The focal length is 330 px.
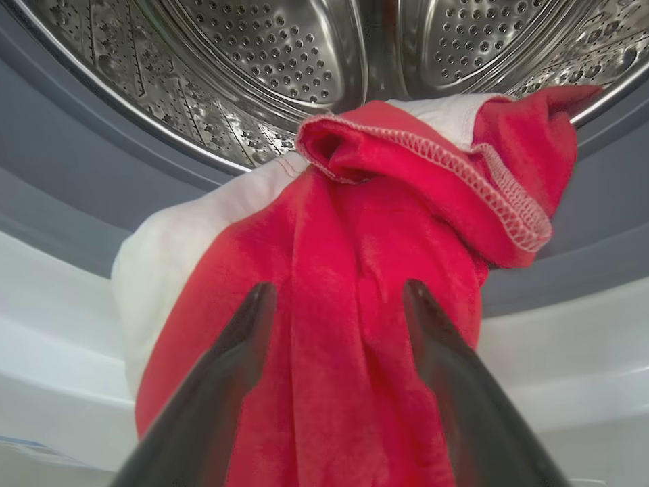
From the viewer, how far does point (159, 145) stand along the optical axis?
6.48 inches

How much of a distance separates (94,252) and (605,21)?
1.416 feet

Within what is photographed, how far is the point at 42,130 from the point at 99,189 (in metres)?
0.03

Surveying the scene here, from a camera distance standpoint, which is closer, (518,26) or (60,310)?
(60,310)

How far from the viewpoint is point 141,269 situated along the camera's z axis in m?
0.12

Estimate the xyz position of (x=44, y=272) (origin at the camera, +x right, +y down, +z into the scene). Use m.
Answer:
(-0.115, 0.012, 0.136)

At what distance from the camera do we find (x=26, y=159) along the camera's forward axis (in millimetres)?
116

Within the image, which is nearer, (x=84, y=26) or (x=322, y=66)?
(x=84, y=26)

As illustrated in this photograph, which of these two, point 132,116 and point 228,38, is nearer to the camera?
point 132,116

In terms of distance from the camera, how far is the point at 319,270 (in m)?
0.11

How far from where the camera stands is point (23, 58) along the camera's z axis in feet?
0.46

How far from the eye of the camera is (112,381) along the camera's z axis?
0.552 feet

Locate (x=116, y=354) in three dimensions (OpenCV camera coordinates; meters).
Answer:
(-0.107, 0.057, 0.168)

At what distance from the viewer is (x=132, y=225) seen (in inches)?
4.97

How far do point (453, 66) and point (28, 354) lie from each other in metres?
0.45

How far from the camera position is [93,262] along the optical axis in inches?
5.10

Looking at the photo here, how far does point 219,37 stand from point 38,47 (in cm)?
30.5

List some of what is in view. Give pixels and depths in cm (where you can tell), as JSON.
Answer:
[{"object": "hanging clothes", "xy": [379, 203]}, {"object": "steel drum", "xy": [257, 67], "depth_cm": 41.8}]
